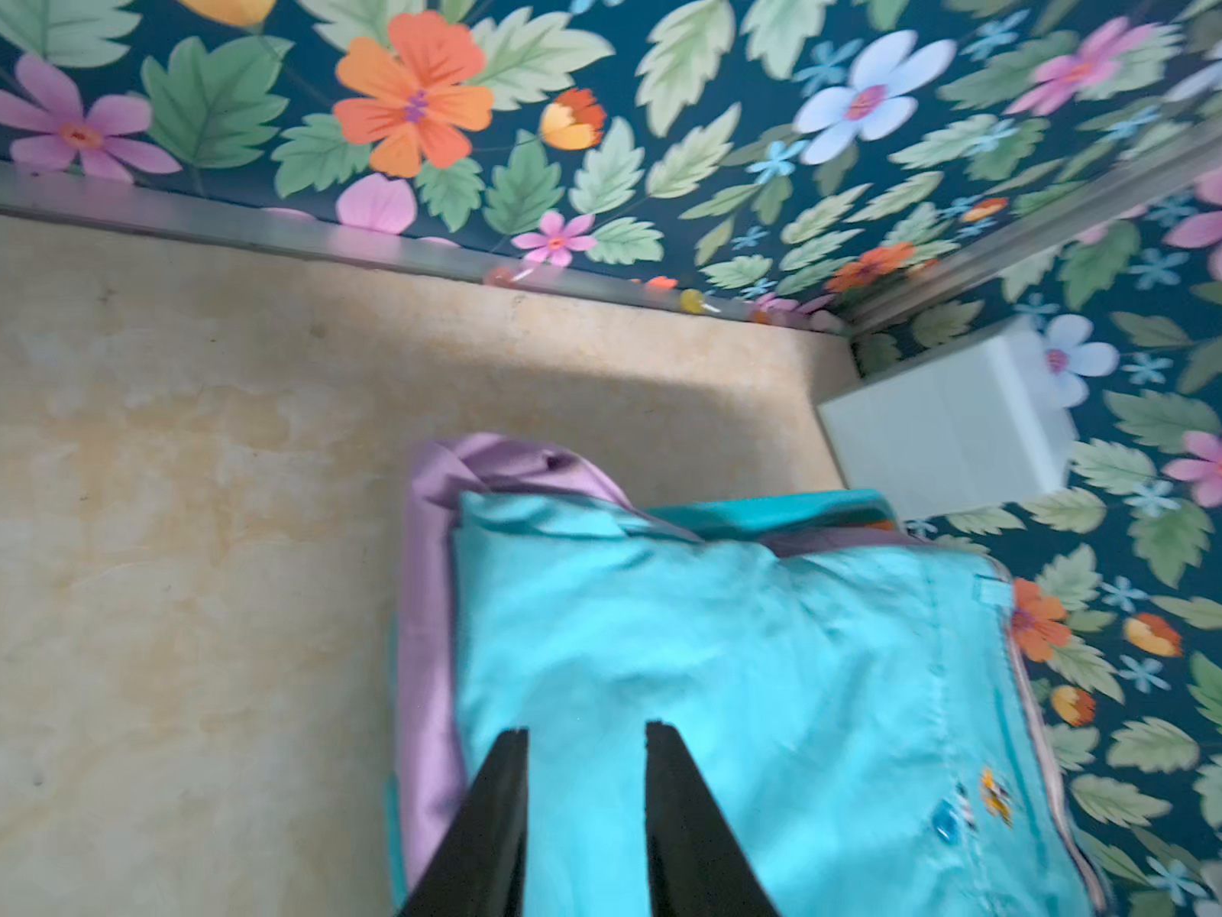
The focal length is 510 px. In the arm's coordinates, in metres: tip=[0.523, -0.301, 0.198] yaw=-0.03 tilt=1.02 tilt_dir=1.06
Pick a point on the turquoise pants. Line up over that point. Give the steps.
Turquoise pants: at (719, 675)
Going straight down, the gripper lands at: (463, 728)
Gap right in the image ~ 0.093 m
Gap up in the image ~ 0.013 m
Image right, in the arm's axes = (cos(yaw), sin(yaw)) = (cos(-0.03), sin(-0.03)) = (1.000, -0.030)
Image up, in the arm's axes = (-sin(yaw), cos(yaw)) = (0.030, 1.000)
Move = gap right * image right + gap up * image up = 0.093 * (1.000, -0.030) + 0.013 * (0.030, 1.000) = (0.093, 0.010) m
New position = tip + move = (0.523, -0.301) + (0.093, 0.010) = (0.616, -0.291) m
Length of the move = sqrt(0.093**2 + 0.010**2) = 0.094 m
Lined up to begin with (within 0.02 m)? 0.094 >= 0.02, so no
